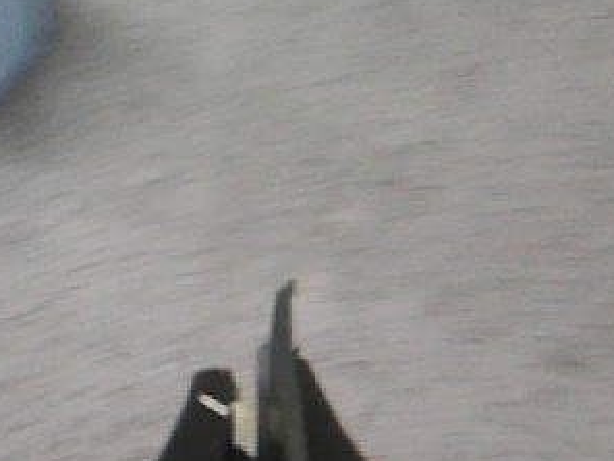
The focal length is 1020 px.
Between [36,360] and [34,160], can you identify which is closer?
[36,360]

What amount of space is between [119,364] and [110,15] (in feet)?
0.46

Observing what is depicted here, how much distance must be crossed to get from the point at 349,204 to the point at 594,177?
0.285 ft

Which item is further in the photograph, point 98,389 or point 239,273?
point 239,273

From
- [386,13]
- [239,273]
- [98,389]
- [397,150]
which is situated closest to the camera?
[98,389]

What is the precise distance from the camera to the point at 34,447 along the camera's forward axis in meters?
0.28

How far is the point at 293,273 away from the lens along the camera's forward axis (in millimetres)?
320

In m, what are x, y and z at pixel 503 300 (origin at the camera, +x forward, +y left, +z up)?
(0.326, -0.061, -0.021)

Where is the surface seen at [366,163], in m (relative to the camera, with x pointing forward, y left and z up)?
(0.348, -0.020, 0.023)

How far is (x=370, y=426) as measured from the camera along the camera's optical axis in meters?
0.30

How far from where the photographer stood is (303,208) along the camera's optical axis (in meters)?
0.33

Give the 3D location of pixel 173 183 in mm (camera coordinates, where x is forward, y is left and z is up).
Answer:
(332, 44, 15)

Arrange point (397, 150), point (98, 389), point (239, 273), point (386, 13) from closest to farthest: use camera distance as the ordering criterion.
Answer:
point (98, 389), point (239, 273), point (397, 150), point (386, 13)

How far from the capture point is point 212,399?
0.342 feet

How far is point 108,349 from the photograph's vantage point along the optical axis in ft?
0.97

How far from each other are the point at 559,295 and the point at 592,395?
3.3 centimetres

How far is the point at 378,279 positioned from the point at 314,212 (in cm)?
3.1

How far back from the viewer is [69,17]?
36.6cm

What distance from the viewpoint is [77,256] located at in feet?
1.02

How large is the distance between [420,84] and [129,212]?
119mm

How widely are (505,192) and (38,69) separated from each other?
0.546ft

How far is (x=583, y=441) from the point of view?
0.30 meters

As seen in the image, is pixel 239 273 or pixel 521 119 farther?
pixel 521 119
